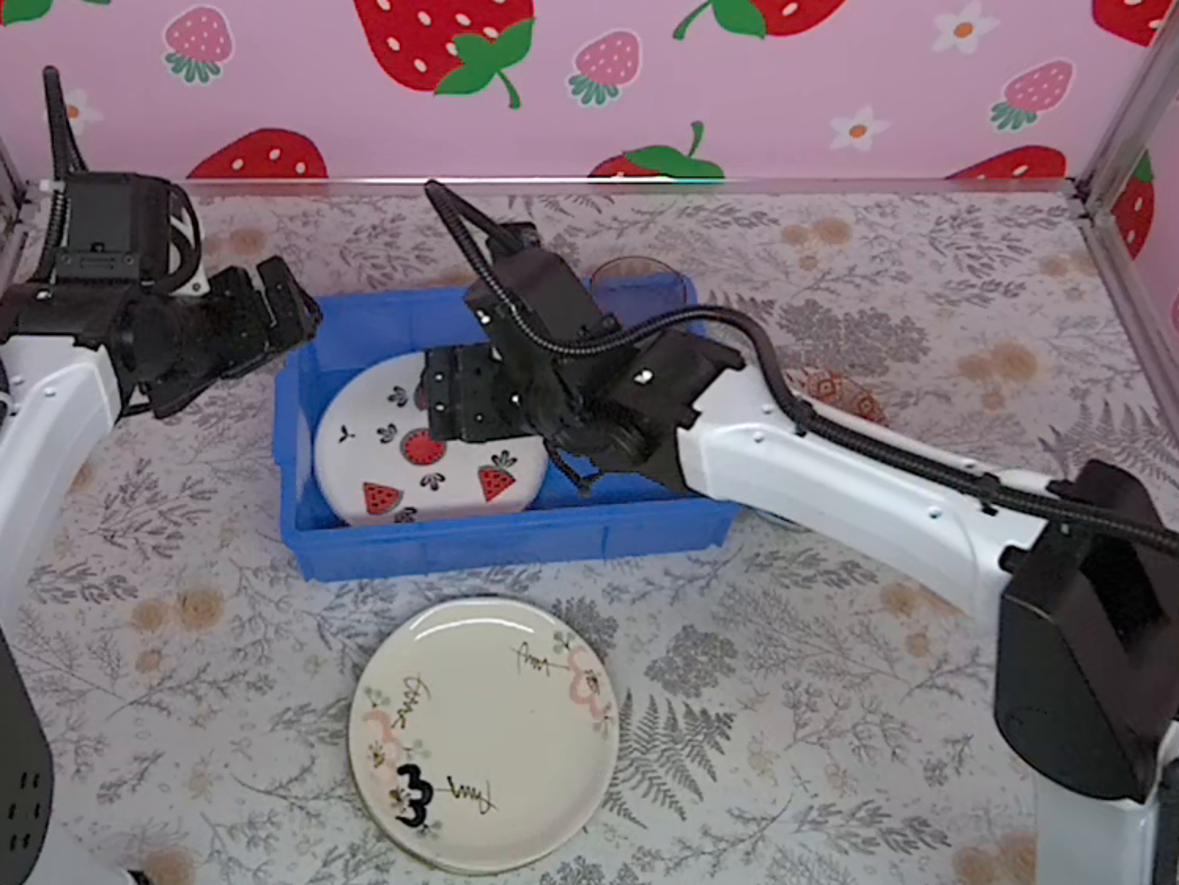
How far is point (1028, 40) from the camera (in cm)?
113.9
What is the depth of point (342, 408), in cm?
102.8
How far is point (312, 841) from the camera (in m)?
0.828
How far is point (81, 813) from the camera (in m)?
0.841
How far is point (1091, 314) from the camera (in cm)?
114.1
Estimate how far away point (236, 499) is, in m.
1.006
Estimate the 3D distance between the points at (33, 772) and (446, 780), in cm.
41.2
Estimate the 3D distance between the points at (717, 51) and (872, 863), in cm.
73.4
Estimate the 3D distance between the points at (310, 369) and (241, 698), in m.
0.300
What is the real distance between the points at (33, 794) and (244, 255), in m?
0.749
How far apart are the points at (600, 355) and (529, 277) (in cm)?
6.4
